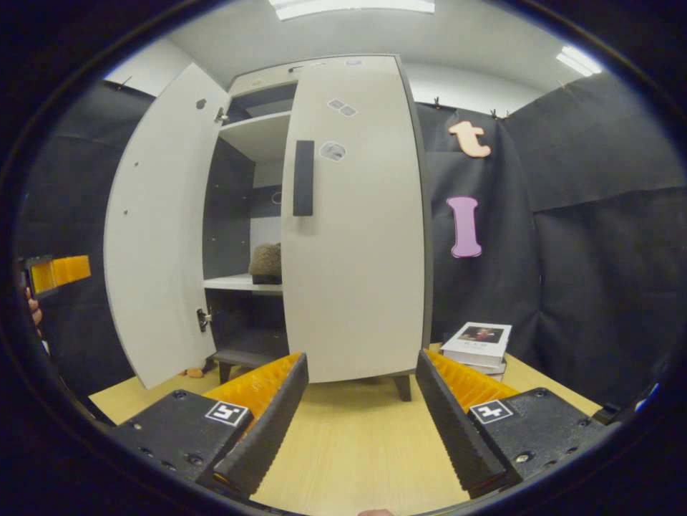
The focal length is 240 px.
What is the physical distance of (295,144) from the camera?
34.6 cm

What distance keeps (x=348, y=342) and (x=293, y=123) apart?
1.488 ft

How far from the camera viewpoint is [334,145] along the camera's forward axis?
36.5 cm

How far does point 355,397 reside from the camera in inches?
17.18

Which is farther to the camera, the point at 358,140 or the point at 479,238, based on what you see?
the point at 479,238

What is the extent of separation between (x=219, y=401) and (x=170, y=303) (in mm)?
395

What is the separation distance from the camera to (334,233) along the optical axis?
1.202 feet

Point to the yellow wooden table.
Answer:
(356, 459)

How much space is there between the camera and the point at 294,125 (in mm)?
347

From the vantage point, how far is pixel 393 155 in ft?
1.27

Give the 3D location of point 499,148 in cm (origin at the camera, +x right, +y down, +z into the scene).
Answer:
(82.3, -67.7, 87.9)

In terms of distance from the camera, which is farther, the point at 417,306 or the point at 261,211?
the point at 261,211

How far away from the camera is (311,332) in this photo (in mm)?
352

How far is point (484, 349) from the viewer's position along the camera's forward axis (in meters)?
0.47

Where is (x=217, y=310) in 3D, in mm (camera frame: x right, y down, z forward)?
(-317, 146, 499)

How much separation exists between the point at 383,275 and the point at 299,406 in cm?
37.4

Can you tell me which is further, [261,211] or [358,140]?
[261,211]

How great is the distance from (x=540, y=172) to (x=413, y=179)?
3.064ft
